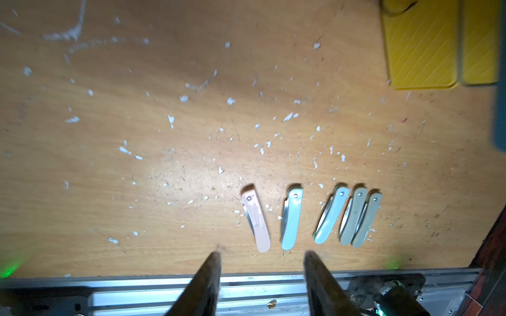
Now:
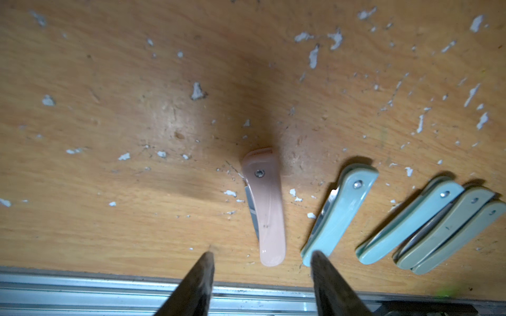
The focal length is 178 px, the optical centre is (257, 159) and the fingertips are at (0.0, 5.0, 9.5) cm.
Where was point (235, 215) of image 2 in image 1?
[240, 223]
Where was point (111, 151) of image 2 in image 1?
[185, 200]
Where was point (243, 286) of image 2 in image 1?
[251, 274]
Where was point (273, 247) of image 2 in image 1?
[263, 239]
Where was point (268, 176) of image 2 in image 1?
[253, 200]
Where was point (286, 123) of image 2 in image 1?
[257, 175]
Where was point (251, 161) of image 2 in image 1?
[244, 193]
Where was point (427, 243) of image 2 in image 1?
[349, 224]
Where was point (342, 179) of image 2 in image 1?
[288, 195]
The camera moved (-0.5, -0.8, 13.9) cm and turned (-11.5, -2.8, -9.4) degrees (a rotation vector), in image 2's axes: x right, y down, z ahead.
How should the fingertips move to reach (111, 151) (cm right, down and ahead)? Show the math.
In image 1: (185, 200)
Lens distortion: small
With the camera's turn undone = (185, 200) rotated by (11.5, 2.8, 9.4) degrees = (194, 152)
Shift in x = 194 - 111 = 83 px
Pixels from centre = 194 - 257 = -63 px
Depth = (focal length * move right - pixels from centre * move ahead) / shift = (178 * (-0.5) - (-63) * 13.9) / 83 = (-89 - (-875.7)) / 83 = 786.7 / 83 = 9.5 cm
Right of the camera = (x - centre x) * depth / focal length = (111 - 257) * 9.5 / 178 = -7.8 cm
Down from the camera = (y - centre y) * depth / focal length = (151 - 159) * 9.5 / 178 = -0.4 cm
Offset = (right, down, depth) - fingertips = (-7.8, -0.4, 9.5) - (0.0, 5.0, 9.5) = (-7.8, -5.4, 0.0) cm
Would the fingertips close on that exact spot? no
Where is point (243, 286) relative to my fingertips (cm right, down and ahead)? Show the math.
In image 1: (251, 274)
Lens distortion: small
With the camera's turn undone = (251, 274) rotated by (11.5, 2.8, 9.4) degrees = (246, 227)
Shift in y = 227 - 286 = -59 px
Pixels from centre = 227 - 159 = 68 px
Depth = (focal length * move down - pixels from centre * move ahead) / shift = (178 * (-0.8) - 68 * 13.9) / (-59) = (-142.4 - 945.2) / (-59) = -1087.6 / (-59) = 18.4 cm
Right of the camera ≈ -1.5 cm
Down from the camera ≈ 12.3 cm
Offset = (right, down, depth) - fingertips = (-1.5, 12.3, 18.4) - (0.0, 5.0, 9.5) = (-1.5, 7.3, 8.9) cm
Would the fingertips close on that exact spot? no
